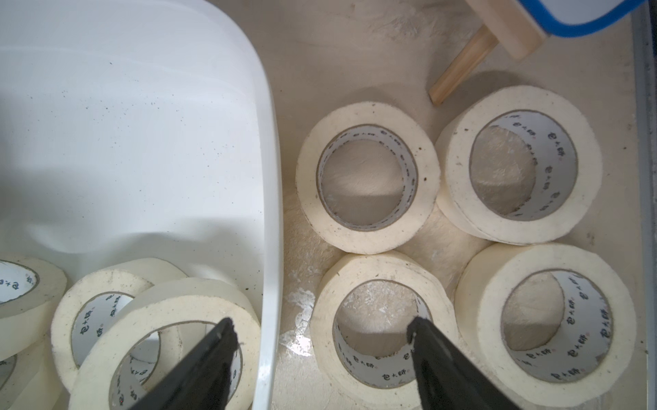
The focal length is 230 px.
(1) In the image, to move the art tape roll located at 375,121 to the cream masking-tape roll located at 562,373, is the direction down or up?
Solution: Down
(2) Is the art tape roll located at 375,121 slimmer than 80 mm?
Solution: No
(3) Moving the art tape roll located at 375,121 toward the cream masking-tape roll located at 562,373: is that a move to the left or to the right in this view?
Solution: Right
